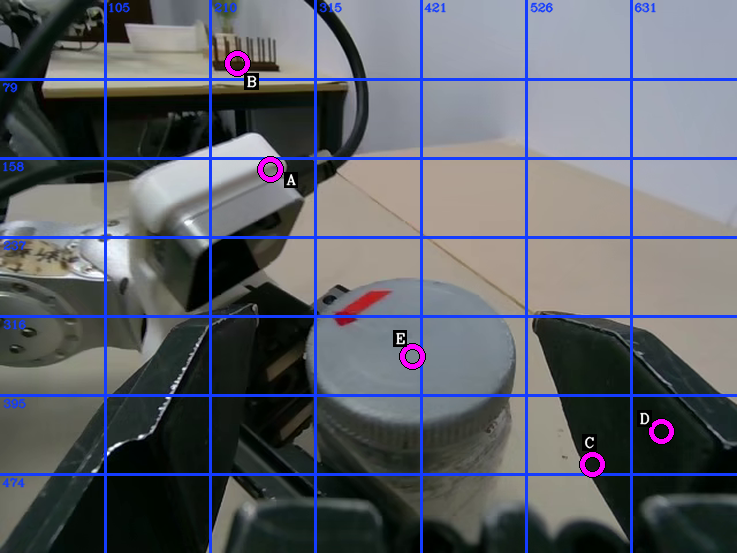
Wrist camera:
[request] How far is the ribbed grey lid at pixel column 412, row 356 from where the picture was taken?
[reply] The ribbed grey lid at pixel column 412, row 356 sits about 4.1 inches away.
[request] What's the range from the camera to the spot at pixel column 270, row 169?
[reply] About 5.3 inches from the camera.
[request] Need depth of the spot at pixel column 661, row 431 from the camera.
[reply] It's 2.6 inches away.
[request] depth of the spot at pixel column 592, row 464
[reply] It's 3.3 inches away.
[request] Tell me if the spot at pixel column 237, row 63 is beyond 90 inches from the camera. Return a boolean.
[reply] false
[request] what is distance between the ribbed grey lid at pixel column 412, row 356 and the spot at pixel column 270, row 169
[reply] Close to 2.8 inches.
